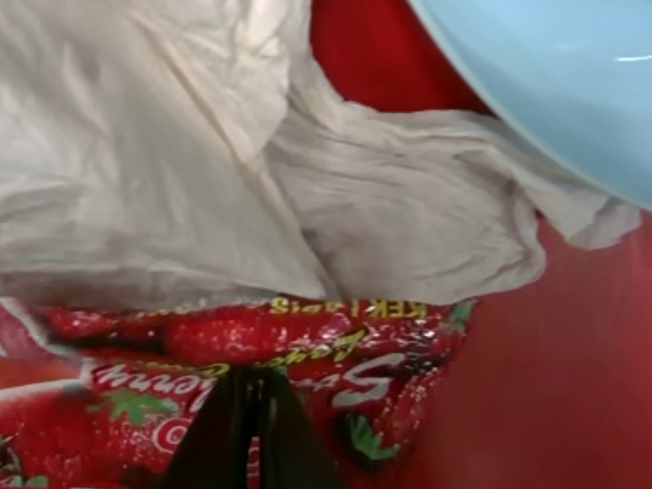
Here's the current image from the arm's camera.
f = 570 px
**If a hand at the photo's centre reaches for the red tray @ <623, 402>, does it go left or right?**
right

**If you counted objects on each side of the photo's vertical midline, which side's count, left or right, would leave out the white tissue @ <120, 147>?**
right

